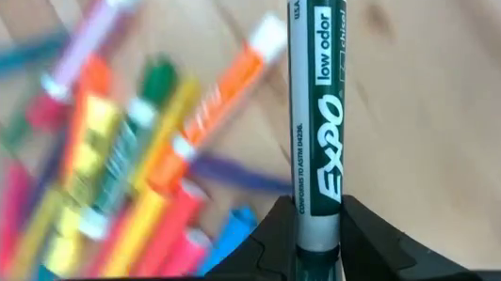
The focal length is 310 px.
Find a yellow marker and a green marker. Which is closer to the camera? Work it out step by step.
Yellow marker: at (186, 95), depth: about 19.0 cm
Green marker: at (316, 10), depth: about 8.3 cm
Comparison: 8.3 < 19.0
Answer: green marker
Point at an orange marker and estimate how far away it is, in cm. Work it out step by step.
Position in the image: (266, 44)
Edges: (155, 188), (283, 22)
Apparent size = sqrt((283 - 155)^2 + (188 - 22)^2) = 210 px
Real size: about 12.7 cm
Distance = focal length * real size / apparent size = 310 * 12.7 / 210 = 18.7 cm
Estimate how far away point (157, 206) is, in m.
0.192
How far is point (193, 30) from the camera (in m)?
0.189
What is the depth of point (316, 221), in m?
0.091
